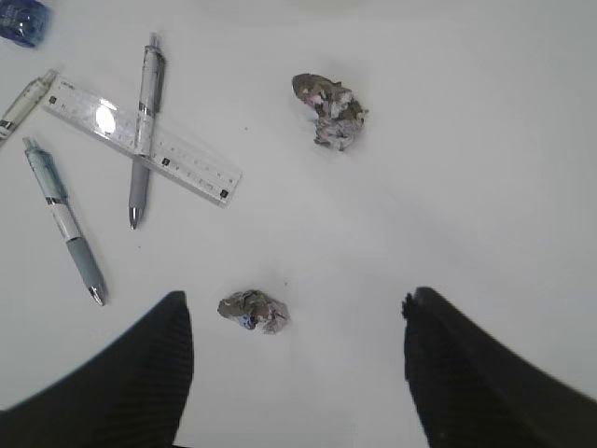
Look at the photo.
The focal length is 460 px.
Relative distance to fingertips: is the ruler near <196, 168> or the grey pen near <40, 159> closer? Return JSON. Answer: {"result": "ruler"}
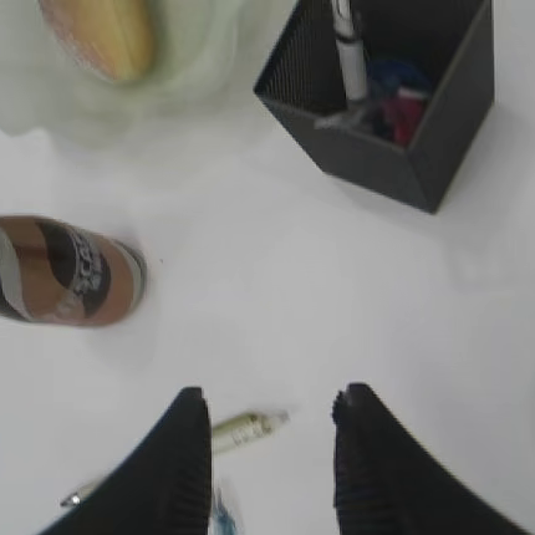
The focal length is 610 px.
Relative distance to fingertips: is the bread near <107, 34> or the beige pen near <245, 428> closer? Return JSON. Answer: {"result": "beige pen"}
